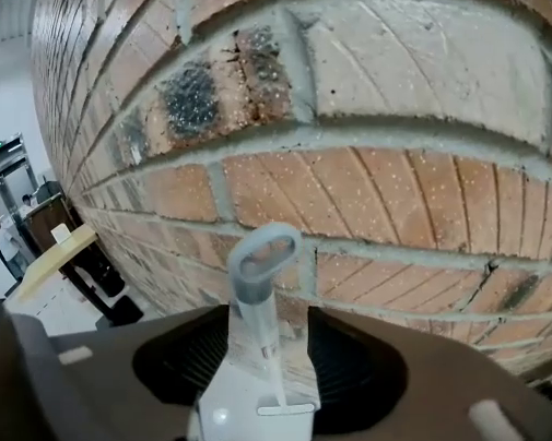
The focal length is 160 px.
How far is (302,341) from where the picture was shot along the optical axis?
189 mm

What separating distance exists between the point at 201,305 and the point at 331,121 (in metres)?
0.345

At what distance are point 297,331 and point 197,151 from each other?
8.33 inches

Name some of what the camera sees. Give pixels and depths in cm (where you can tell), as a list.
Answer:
- brick wall (379, 203): 7.2 cm
- broom handle (260, 290)

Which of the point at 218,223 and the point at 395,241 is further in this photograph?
the point at 218,223

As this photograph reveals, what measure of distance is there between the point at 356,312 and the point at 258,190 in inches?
4.89

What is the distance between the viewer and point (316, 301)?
0.427 ft

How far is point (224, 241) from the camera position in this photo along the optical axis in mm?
135

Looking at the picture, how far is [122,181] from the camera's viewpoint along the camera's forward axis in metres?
0.166

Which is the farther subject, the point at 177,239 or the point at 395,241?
the point at 177,239

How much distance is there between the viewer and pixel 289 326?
178mm

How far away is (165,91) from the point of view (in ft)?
0.261

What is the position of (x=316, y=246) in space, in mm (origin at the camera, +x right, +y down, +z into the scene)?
(25, 16, 100)

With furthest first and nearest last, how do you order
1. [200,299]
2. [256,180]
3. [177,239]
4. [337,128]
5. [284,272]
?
[200,299] > [177,239] > [284,272] > [256,180] > [337,128]

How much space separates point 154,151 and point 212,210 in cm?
7.2

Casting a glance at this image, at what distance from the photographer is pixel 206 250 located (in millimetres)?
157

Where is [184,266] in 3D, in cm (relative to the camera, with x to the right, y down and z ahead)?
(-13.1, 6.6, 21.1)

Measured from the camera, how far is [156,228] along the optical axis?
185 mm
